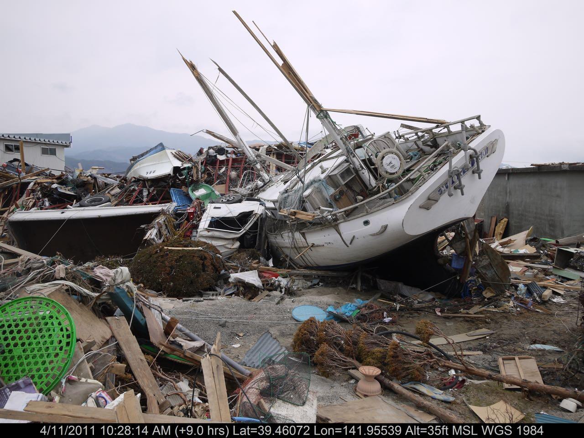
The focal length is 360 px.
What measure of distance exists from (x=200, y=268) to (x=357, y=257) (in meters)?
3.47

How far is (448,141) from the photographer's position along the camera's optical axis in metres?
7.65

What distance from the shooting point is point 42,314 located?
10.0 feet

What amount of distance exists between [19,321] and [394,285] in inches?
277

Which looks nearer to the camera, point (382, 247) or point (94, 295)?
point (94, 295)

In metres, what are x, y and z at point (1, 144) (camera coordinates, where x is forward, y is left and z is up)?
(23.66, 19.11, 4.91)

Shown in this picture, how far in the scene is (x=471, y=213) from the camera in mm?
7449

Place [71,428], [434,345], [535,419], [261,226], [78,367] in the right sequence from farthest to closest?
[261,226], [434,345], [535,419], [78,367], [71,428]

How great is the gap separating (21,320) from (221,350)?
8.05 feet

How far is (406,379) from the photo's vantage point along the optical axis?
163 inches

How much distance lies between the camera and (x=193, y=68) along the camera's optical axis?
12.6 m

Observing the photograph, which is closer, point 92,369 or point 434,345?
point 92,369

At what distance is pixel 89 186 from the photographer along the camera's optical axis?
17.9m

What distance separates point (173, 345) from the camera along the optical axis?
155 inches

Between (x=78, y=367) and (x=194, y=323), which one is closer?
(x=78, y=367)

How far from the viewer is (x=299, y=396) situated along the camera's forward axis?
11.2 feet

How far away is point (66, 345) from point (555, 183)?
14.4 m

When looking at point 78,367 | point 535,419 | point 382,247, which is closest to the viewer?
point 78,367

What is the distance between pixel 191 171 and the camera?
51.4 ft

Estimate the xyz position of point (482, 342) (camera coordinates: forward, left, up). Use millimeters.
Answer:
(5570, -2944, -1912)

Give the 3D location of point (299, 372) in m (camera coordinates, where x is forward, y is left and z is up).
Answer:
(3.92, -0.08, -1.67)

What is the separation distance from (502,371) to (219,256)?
20.7ft

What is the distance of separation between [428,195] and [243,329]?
400 centimetres
